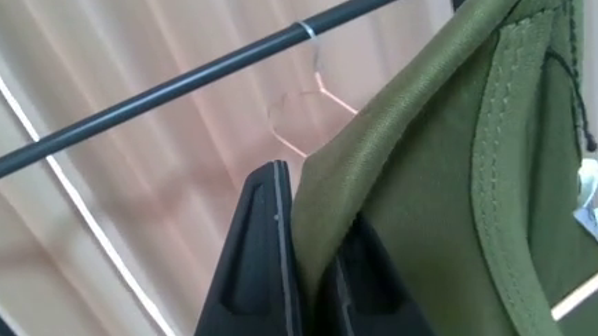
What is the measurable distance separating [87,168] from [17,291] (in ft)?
0.88

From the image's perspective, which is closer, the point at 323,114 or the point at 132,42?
the point at 132,42

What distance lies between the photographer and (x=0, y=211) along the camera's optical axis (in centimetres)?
71.9

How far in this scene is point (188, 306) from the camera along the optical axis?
887 mm

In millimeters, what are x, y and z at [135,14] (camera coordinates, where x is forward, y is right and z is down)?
(685, -250, -235)

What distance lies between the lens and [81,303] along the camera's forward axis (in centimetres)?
82.9

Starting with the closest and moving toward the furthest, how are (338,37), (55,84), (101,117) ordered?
1. (101,117)
2. (55,84)
3. (338,37)

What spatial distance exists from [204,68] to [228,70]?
0.03 m

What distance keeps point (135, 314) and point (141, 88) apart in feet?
1.44

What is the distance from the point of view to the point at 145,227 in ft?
2.64

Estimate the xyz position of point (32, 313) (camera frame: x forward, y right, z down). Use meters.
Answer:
(0.771, -0.490, 0.267)

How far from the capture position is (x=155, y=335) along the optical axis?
0.87 meters

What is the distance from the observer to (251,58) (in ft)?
1.60

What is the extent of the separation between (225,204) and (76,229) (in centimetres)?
26.9

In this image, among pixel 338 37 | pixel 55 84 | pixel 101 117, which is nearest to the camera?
pixel 101 117

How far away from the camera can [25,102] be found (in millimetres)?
660

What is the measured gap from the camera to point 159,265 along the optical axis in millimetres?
828

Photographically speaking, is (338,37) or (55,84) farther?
(338,37)

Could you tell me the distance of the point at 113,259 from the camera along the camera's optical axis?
0.78 meters

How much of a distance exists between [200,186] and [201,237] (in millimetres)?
106

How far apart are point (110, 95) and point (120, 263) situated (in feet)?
0.99

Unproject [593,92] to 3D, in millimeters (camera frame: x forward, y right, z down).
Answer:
(1061, 651, -165)

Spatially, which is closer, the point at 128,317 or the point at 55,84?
the point at 55,84
